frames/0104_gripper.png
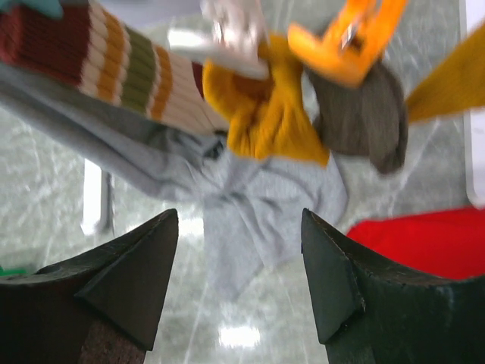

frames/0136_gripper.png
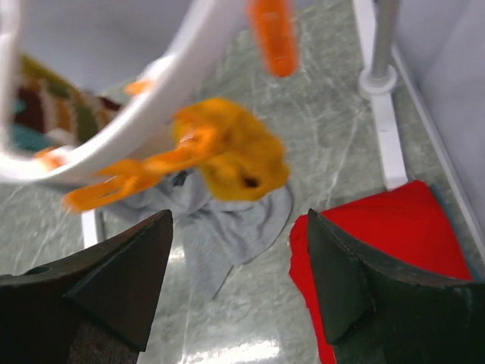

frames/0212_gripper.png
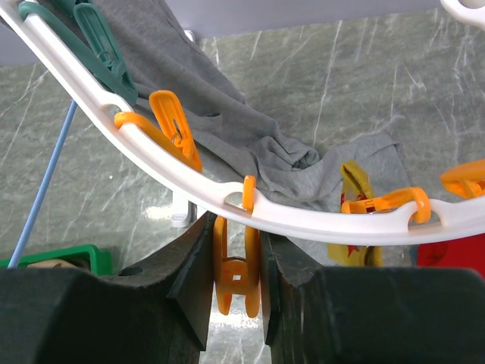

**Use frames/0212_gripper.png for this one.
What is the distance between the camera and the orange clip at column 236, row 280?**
122 millimeters.

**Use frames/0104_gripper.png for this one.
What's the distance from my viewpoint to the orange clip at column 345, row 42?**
91 millimeters.

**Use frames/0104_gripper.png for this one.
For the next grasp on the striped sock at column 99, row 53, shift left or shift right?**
Left.

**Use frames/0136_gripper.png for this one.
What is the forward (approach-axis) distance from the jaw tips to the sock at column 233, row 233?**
169 millimeters.

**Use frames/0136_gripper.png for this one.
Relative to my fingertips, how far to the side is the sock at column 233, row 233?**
Left by 20 millimeters.

